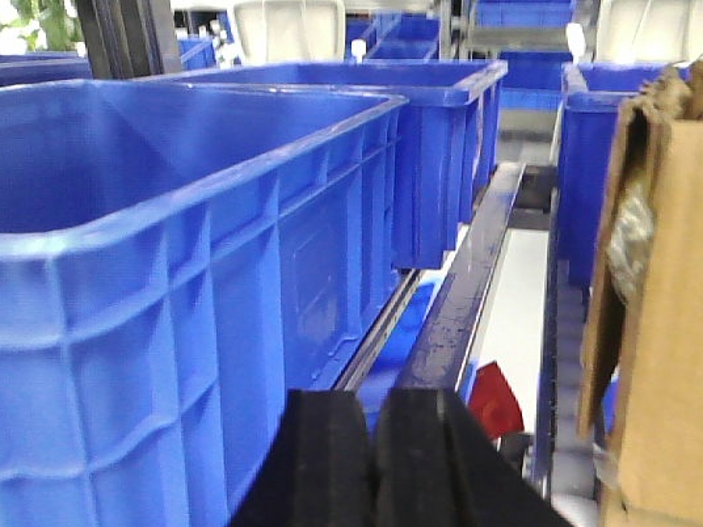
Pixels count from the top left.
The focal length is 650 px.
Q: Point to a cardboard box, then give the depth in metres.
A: 698,321, 0.229 m
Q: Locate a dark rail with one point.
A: 470,283
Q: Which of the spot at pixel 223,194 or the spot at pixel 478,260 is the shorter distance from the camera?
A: The spot at pixel 223,194.
